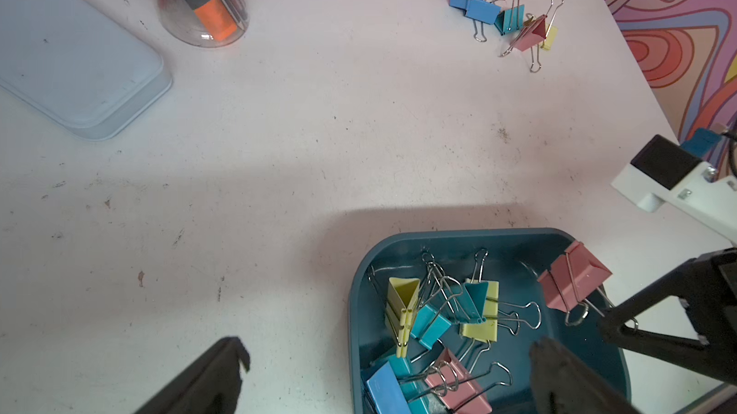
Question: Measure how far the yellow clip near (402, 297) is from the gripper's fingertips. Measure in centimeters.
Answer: 15.2 cm

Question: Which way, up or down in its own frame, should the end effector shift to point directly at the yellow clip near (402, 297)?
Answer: down

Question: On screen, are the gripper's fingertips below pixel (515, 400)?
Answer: no

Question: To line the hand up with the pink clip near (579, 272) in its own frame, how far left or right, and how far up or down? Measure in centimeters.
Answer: right: 16.7 cm and down: 9.4 cm

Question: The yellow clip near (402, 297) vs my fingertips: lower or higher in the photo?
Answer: higher

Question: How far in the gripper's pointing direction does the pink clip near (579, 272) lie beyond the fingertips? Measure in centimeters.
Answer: 13.9 cm

